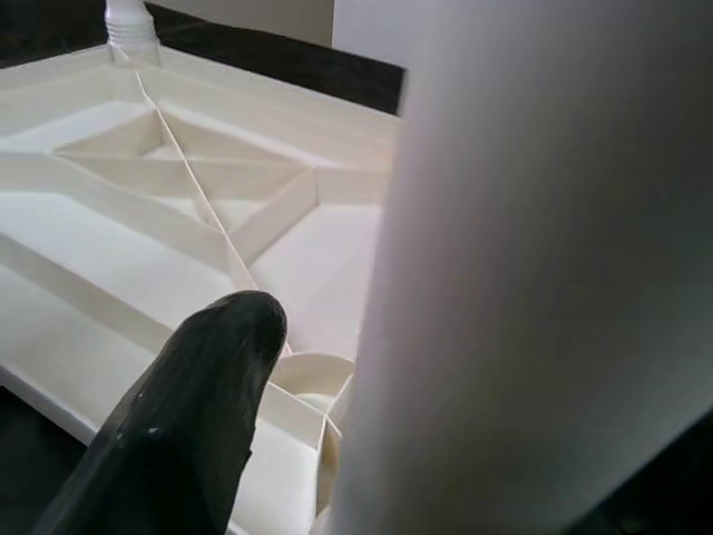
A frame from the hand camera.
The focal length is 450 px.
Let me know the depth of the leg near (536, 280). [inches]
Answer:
1.7
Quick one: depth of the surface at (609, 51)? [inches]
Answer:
1.4
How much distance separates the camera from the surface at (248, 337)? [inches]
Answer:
3.1
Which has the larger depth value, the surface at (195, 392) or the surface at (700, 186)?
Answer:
surface at (195, 392)
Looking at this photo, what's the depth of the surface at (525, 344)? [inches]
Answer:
1.8
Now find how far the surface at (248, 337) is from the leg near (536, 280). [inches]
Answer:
2.1
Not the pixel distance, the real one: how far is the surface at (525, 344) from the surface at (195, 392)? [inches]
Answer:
1.8
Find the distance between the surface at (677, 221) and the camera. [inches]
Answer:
1.5
